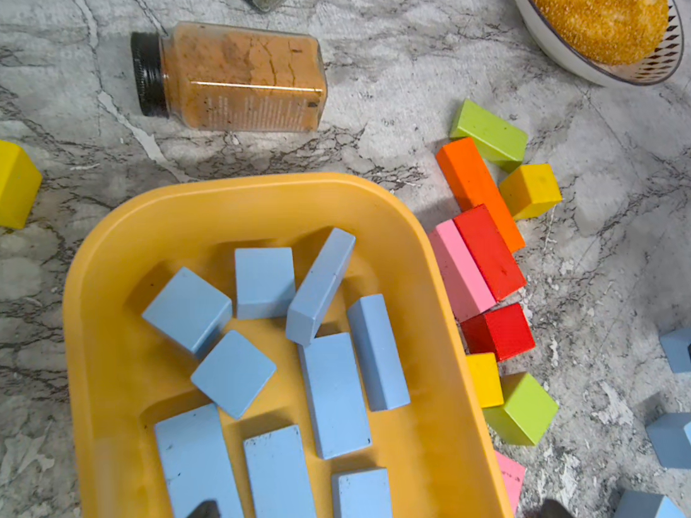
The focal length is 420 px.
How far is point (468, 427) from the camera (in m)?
0.21
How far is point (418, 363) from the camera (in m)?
0.23
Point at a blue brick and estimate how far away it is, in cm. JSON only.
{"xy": [285, 508], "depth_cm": 20.6}
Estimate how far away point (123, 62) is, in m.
0.26
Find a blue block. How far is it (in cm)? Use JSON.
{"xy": [197, 466], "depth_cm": 19.9}
